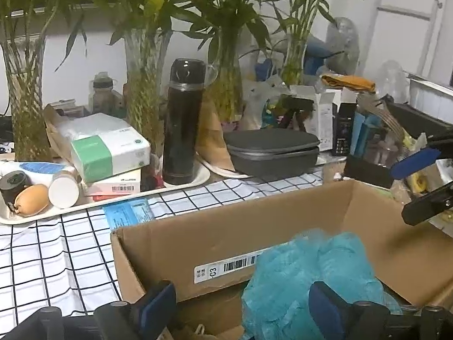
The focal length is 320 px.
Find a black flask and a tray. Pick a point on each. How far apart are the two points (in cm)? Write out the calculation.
Black flask: pixel (184, 121), depth: about 55.5 cm
Tray: pixel (31, 216), depth: about 44.4 cm
Gap across the image: about 29.9 cm
Depth gap = 55.5 - 44.4 = 11.1 cm
Distance = sqrt(gap across the image^2 + depth gap^2) = sqrt(29.9^2 + 11.1^2) = 31.9 cm
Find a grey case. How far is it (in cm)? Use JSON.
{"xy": [271, 152], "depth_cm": 63.1}
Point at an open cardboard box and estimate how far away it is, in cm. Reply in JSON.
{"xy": [409, 254], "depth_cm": 29.1}
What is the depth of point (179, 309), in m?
0.269
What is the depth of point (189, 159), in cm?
60.3
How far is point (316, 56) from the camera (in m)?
1.262
